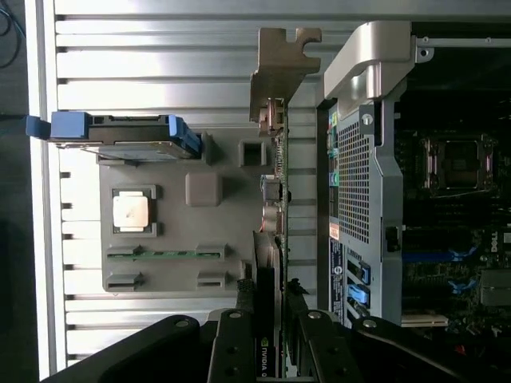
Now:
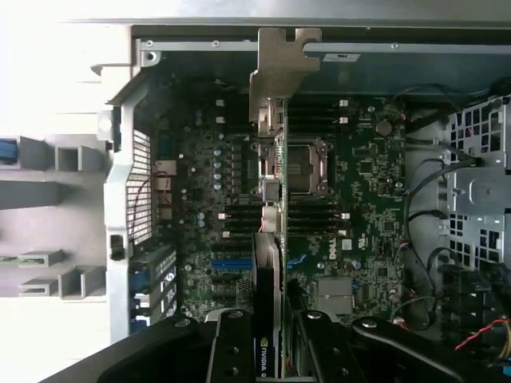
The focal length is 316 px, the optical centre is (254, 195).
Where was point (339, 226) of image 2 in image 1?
[502, 219]
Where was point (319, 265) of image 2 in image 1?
[482, 257]
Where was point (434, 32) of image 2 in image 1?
out of view
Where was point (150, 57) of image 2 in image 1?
[423, 53]
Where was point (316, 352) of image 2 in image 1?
on the gripper
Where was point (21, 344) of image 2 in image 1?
hidden
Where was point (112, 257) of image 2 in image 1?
[387, 249]
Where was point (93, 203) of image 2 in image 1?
[257, 197]
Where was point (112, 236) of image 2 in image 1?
[386, 228]
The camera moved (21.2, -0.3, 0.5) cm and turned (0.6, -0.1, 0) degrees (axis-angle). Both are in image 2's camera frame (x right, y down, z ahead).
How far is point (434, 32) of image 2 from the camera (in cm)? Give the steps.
Same point in image 1: out of view, so can't triangulate
Depth ≈ 24.0 cm
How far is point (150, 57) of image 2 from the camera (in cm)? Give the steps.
Same point in image 1: (423, 53)
Lens distortion: small
With the camera's turn undone = (423, 53) rotated by (-0.6, 0.1, 0) degrees = (423, 57)
Parallax in x = 423 - 150 = 273 px
Pixels from centre = 423 - 254 = 169 px
Depth = (focal length × move right - pixels from centre × move ahead) / parallax = (316 × 21.2 - 169 × 0.5) / 273 = (6699.2 - 84.5) / 273 = 6614.7 / 273 = 24.2 cm
